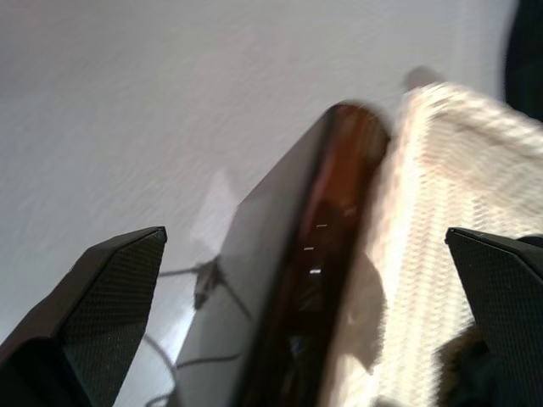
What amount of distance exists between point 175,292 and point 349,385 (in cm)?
44.3

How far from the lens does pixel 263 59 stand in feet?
2.281

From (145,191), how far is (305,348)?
47.1 centimetres

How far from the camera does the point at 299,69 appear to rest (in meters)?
0.701

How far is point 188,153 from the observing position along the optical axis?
615 mm

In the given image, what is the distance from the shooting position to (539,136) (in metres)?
0.223

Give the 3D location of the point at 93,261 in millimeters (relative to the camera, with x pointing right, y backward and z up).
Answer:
(-42, -79, -13)

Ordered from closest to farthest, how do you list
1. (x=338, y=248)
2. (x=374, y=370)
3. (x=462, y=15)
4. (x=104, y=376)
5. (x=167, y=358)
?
(x=104, y=376) → (x=374, y=370) → (x=338, y=248) → (x=167, y=358) → (x=462, y=15)

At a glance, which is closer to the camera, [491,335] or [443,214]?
[491,335]

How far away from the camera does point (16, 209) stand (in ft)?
1.778

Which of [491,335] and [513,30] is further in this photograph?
[513,30]

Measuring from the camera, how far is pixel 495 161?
23.9cm

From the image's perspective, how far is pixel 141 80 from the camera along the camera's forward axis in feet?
2.109

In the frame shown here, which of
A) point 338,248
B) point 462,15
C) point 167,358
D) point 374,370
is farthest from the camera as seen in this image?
point 462,15

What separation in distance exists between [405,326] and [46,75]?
0.727 metres

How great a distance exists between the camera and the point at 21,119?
0.587 metres

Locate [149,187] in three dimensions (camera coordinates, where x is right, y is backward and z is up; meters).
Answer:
(-0.213, -0.587, 0.032)

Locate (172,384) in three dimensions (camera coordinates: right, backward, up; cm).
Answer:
(-15.2, -51.2, -28.0)

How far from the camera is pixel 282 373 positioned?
0.626ft

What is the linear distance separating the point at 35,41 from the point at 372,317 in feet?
2.583

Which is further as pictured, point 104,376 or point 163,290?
point 163,290

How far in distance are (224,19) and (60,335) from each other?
30.79 inches

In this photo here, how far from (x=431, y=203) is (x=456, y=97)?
0.264 feet
